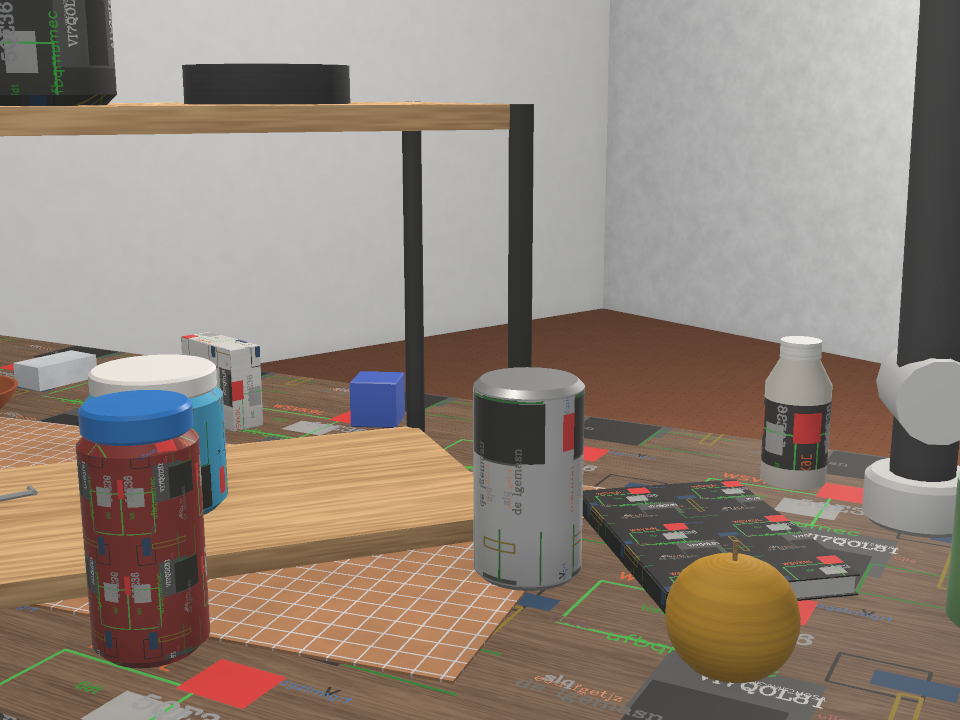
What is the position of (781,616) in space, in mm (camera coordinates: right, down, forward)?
(145, 123, 559)

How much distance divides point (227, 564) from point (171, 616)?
0.386ft

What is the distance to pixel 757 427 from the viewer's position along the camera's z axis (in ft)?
10.46

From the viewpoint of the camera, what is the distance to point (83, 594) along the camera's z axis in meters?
0.68

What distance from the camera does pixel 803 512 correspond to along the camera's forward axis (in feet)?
2.69

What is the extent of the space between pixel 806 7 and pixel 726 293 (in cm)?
106.6

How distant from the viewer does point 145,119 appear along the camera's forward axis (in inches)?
25.00

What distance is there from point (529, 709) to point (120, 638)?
0.684 feet

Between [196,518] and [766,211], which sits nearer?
[196,518]

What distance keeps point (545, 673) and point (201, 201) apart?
3.32 m

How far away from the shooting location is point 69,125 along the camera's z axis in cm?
62.2

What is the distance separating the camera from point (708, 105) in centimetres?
435.6

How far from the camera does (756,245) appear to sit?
4275 millimetres

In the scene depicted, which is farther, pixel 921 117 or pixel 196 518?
pixel 921 117

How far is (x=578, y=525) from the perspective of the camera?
0.69m

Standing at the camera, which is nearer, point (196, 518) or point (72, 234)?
point (196, 518)

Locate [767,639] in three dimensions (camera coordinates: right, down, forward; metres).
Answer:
(0.137, 0.133, 0.554)
